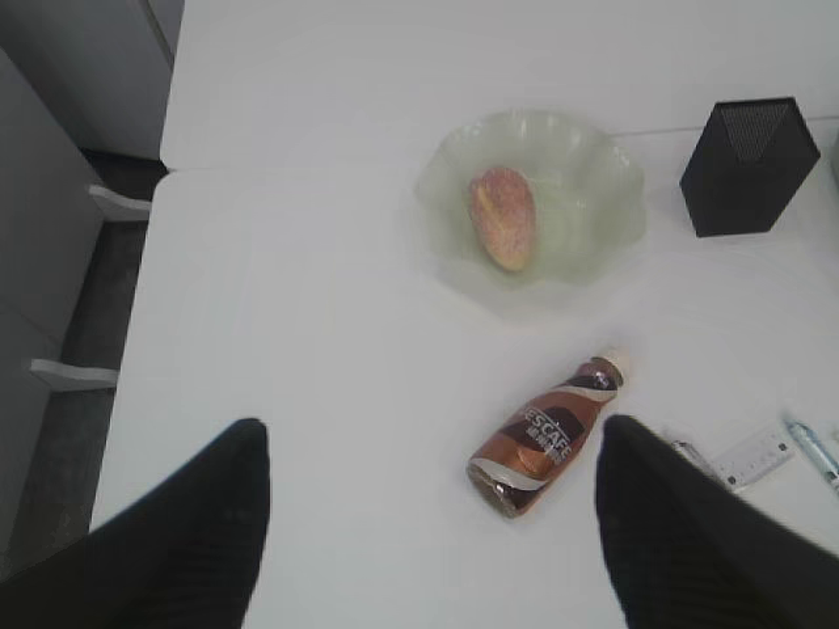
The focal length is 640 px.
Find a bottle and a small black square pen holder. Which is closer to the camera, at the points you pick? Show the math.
Bottle: pixel (540, 439), depth ≈ 49.3 cm
Small black square pen holder: pixel (743, 193), depth ≈ 58.5 cm
Comparison: 49.3 < 58.5
Answer: bottle
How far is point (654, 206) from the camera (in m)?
0.664
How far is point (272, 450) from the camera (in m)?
0.561
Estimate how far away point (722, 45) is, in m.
0.772
